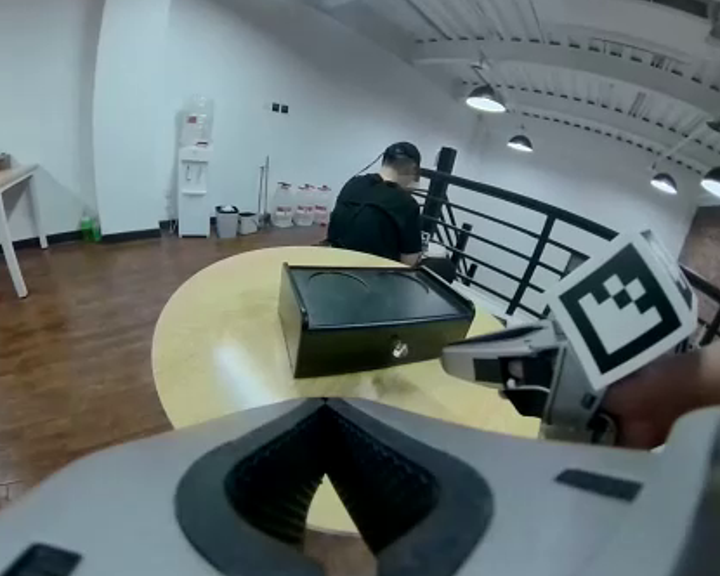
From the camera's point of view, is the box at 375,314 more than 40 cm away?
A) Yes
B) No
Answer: B
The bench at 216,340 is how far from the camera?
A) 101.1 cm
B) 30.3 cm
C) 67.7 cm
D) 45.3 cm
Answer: B
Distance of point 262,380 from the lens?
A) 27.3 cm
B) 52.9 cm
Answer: A
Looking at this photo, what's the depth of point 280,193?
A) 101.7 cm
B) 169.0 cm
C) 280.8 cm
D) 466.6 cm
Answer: C
